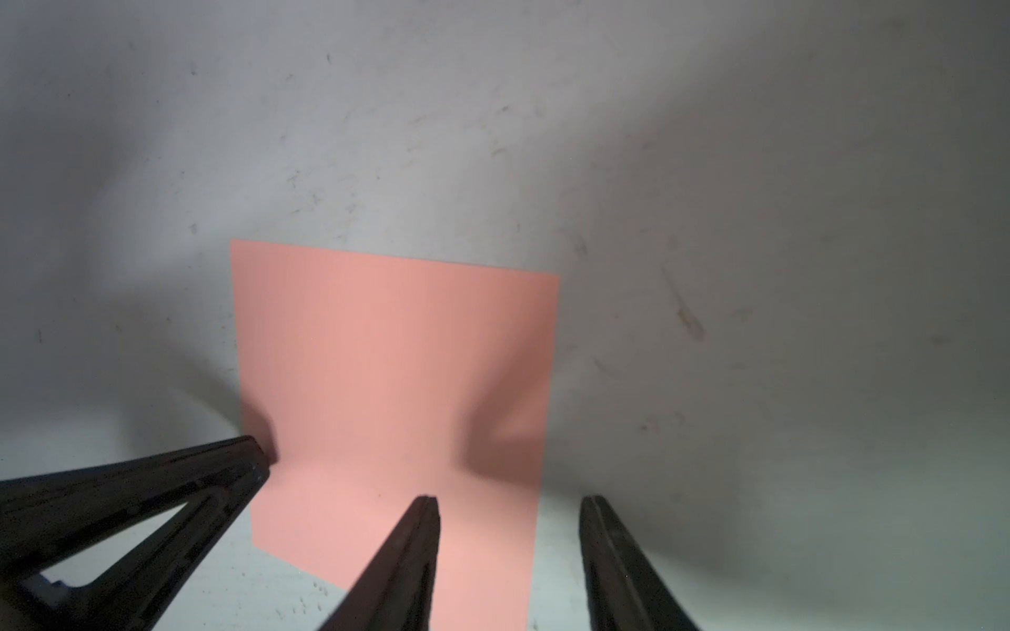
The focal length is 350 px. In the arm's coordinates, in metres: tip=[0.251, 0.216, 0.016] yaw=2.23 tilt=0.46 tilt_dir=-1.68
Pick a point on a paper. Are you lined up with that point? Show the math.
Paper: pixel (394, 356)
Going straight down, the gripper lands at: (520, 490)
Offset right in the picture: about -0.041 m
Offset up in the picture: about 0.035 m
Picture right, in the arm's axes = (cos(yaw), sin(yaw)) = (cos(2.23), sin(2.23)) = (-0.612, 0.790)
Picture up, in the arm's axes = (-sin(yaw), cos(yaw)) = (-0.790, -0.612)
Move = offset right * picture right + offset up * picture up = -0.041 * (-0.612, 0.790) + 0.035 * (-0.790, -0.612) = (-0.003, -0.054) m
Target = tip + move = (0.251, 0.216) + (-0.003, -0.054) = (0.248, 0.162) m
Distance to move = sqrt((-0.003)^2 + (-0.054)^2) = 0.054 m
Lined up (within 0.02 m)? 0.054 >= 0.02, so no
